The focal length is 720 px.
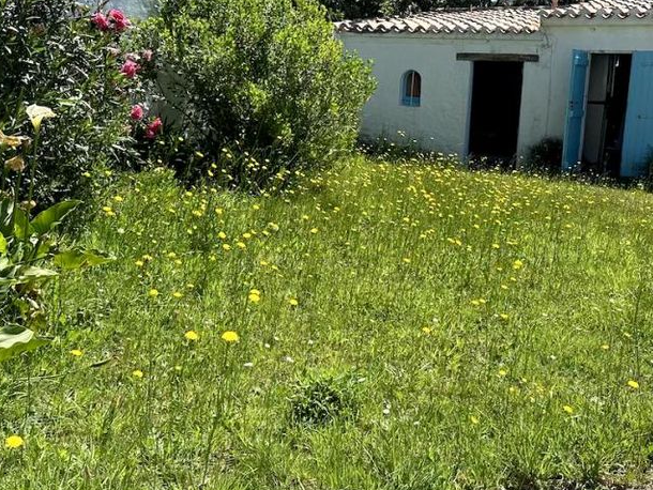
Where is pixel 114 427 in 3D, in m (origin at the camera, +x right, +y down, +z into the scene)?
(-0.82, 0.71, 2.95)

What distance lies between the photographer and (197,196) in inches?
253

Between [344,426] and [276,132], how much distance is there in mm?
5123

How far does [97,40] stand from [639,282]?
420 cm

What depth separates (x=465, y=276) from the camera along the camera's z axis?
5.10 metres

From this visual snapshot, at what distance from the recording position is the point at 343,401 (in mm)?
3198

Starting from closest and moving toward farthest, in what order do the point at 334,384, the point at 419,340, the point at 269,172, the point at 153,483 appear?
the point at 153,483 → the point at 334,384 → the point at 419,340 → the point at 269,172

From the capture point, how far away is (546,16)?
1217cm

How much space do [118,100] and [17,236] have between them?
2636mm

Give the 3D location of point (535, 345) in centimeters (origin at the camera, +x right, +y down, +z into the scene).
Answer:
(117, 56, 394)

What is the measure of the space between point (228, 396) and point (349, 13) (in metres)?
15.9

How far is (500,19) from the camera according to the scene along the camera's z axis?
45.1ft

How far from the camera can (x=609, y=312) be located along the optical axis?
177 inches

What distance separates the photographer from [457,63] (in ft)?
43.8

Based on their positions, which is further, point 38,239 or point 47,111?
point 38,239

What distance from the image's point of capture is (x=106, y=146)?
5.22 m

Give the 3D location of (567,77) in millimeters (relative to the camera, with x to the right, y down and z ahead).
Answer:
(4262, -2964, 12244)

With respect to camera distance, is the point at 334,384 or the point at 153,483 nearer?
the point at 153,483

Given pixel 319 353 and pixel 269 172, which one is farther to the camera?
pixel 269 172

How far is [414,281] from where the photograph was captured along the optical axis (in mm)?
4965

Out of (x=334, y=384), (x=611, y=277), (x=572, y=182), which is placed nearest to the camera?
(x=334, y=384)

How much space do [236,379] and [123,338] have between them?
0.72 m

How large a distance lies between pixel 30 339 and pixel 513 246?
4363 mm
